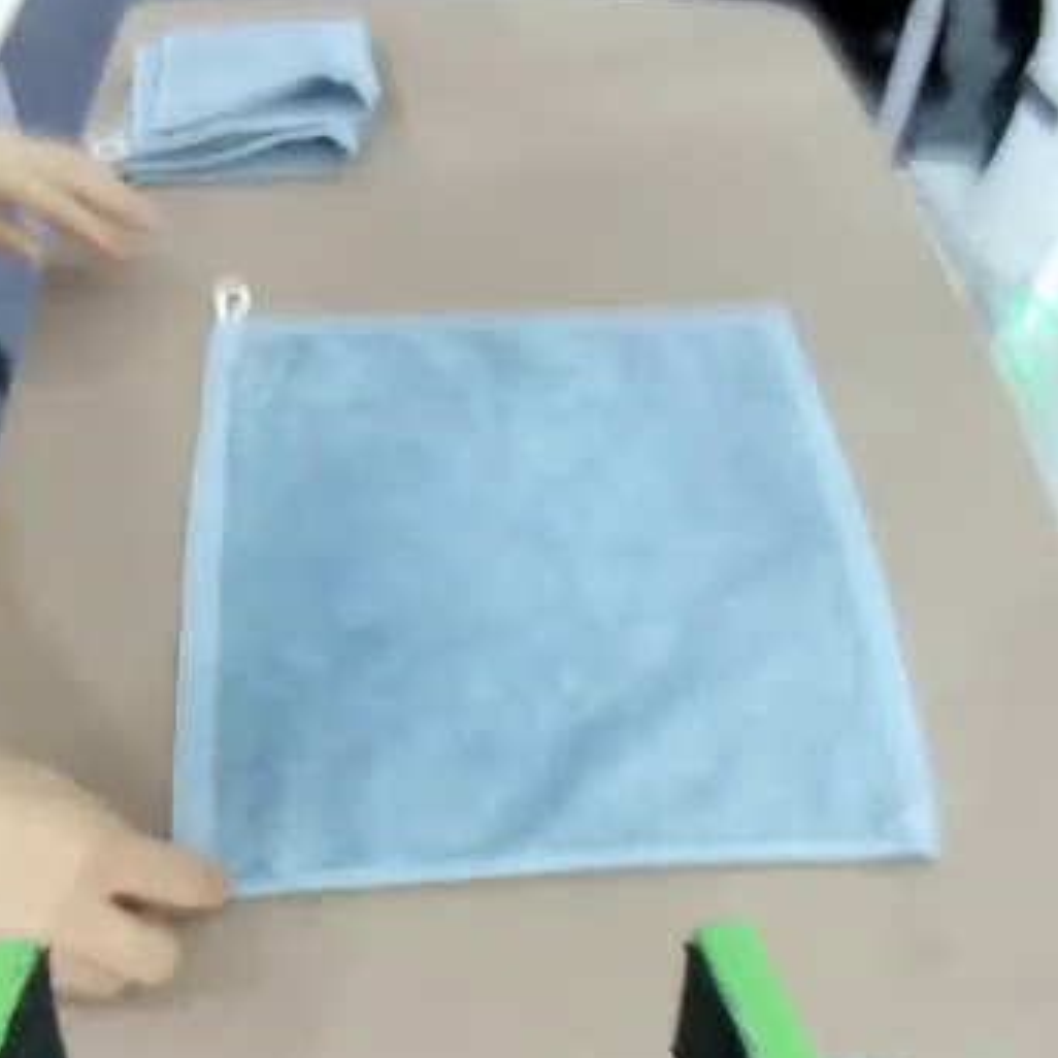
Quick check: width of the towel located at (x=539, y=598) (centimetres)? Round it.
About 35cm across.
